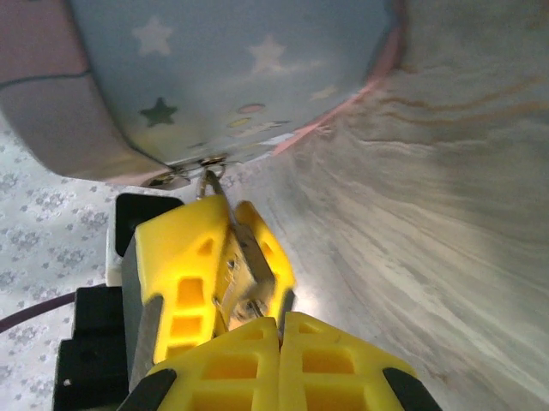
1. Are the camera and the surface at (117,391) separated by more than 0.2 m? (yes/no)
No
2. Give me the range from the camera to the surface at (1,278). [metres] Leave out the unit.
0.628
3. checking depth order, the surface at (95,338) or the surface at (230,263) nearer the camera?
surface at (230,263)
